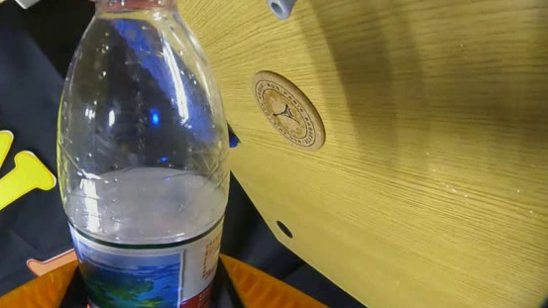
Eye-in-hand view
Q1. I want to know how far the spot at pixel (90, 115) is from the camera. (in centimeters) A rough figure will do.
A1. approximately 8 cm

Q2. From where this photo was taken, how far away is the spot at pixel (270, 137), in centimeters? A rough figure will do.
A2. approximately 44 cm

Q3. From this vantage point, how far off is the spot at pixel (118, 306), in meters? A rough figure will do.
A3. approximately 0.10 m

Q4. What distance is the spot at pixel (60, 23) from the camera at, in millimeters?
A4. approximately 429 mm

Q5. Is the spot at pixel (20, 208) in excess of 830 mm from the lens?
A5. no

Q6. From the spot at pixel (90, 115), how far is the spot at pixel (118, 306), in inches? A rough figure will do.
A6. approximately 3 in

